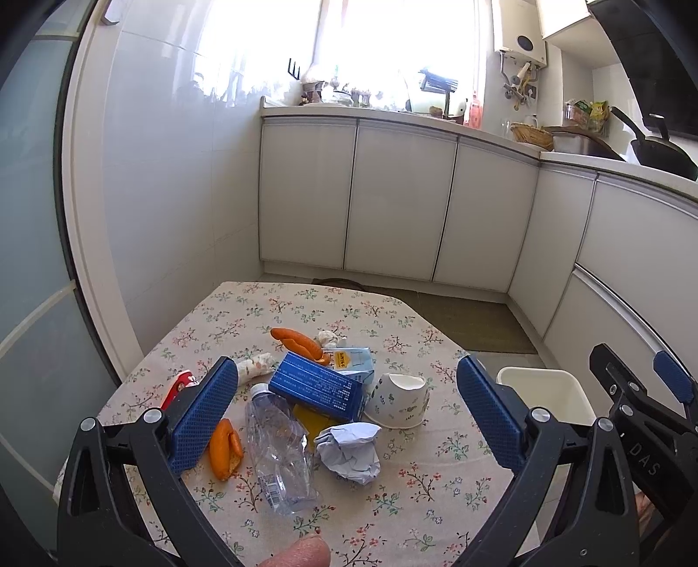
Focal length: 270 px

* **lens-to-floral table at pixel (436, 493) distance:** 23.6 cm
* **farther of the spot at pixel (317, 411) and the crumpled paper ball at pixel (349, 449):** The spot at pixel (317, 411)
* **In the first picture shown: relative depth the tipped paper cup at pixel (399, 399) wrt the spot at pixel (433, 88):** -75.5 cm
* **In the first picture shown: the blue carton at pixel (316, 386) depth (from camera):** 30.6 cm
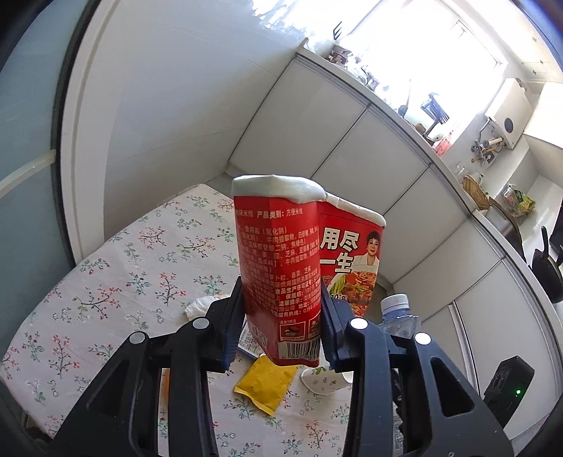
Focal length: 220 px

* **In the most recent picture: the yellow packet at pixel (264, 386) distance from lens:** 26.1 cm
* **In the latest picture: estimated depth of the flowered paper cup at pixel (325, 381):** 28.5 cm
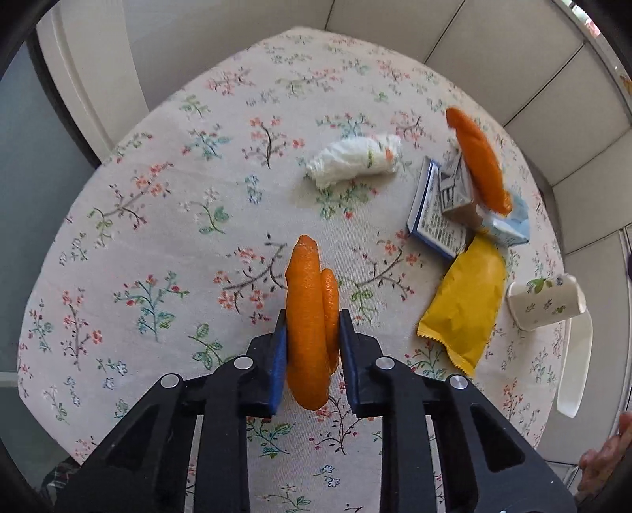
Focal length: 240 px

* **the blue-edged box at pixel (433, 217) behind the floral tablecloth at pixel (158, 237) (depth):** 3.5 cm
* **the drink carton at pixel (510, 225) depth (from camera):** 18.0 cm
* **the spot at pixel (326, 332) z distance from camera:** 10.7 cm
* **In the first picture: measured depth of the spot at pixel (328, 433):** 26.3 cm
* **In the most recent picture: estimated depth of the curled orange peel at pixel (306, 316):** 10.0 cm
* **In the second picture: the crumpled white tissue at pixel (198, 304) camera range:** 29.6 cm
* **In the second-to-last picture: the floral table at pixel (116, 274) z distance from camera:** 25.7 cm
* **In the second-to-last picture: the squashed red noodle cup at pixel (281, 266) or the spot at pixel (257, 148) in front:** The squashed red noodle cup at pixel (281, 266)
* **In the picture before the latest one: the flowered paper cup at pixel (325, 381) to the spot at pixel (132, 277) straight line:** 34.7 cm
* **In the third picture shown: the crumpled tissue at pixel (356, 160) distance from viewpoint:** 16.2 cm
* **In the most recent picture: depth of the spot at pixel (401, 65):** 25.9 cm
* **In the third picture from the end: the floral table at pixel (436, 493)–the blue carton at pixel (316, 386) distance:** 20.3 cm
